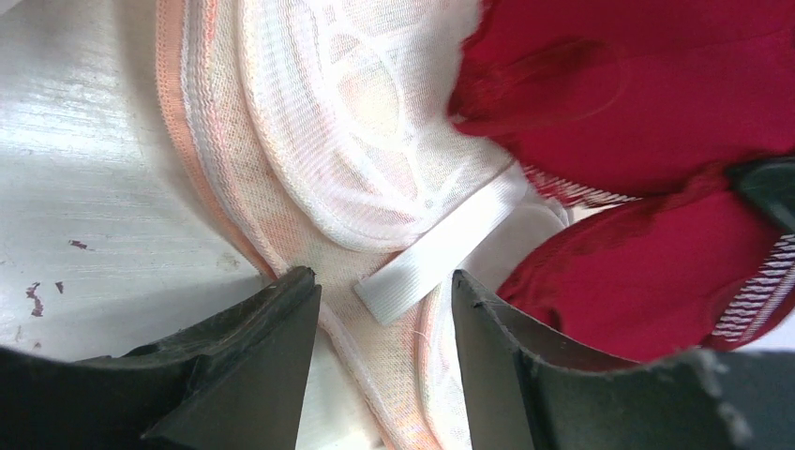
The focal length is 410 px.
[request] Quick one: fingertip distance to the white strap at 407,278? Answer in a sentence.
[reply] The white strap at 407,278 is located 3.0 cm from the end effector's fingertips.
